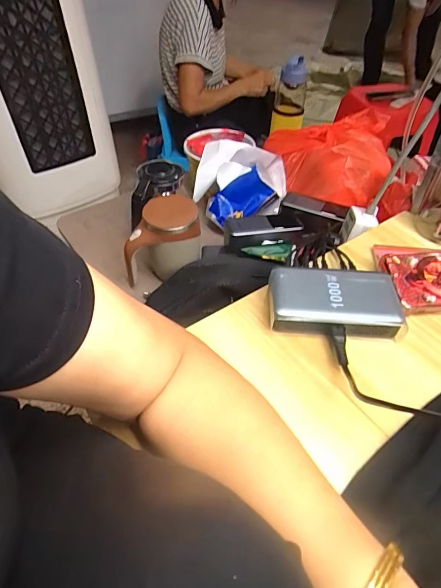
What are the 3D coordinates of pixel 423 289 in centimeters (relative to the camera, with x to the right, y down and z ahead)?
(22.0, -0.5, 40.8)

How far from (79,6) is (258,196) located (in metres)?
0.623

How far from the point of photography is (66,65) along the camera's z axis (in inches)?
35.18

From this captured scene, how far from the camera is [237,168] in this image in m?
0.744

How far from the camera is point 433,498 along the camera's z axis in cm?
27.5

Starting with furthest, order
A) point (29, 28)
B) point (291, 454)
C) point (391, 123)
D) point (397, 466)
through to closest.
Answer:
point (391, 123)
point (29, 28)
point (397, 466)
point (291, 454)

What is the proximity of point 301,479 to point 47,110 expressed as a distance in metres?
1.019

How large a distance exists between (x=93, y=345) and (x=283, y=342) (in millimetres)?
224

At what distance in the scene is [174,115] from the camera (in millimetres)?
1470

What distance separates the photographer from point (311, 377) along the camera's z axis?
1.165 feet

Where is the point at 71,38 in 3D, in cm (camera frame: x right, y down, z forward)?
(-34.2, -58.8, 86.5)

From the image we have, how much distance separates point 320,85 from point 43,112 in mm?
2188

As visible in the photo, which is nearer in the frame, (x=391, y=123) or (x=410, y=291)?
(x=410, y=291)

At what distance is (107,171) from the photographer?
113.9 centimetres

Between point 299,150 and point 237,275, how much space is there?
0.340 metres

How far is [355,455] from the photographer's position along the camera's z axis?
310 millimetres

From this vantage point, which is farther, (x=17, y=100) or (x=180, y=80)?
(x=180, y=80)

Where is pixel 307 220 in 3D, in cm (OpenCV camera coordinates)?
(15.3, -12.8, 65.9)

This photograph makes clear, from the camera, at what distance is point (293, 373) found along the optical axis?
14.12 inches

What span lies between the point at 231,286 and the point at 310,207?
25.0 centimetres

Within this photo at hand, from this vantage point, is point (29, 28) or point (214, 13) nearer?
point (29, 28)

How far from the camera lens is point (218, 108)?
52.04 inches

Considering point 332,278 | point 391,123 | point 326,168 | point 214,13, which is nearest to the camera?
point 332,278
